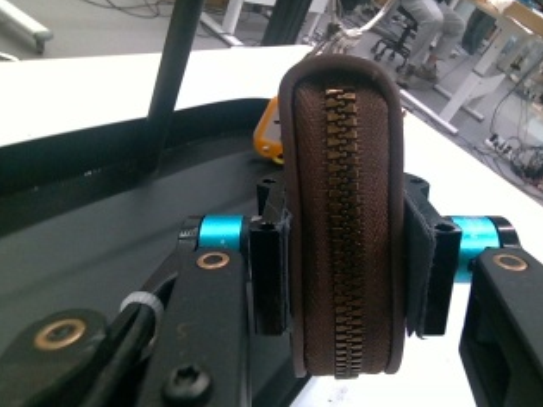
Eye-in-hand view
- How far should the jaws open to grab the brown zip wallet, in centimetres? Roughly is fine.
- Roughly 3 centimeters.
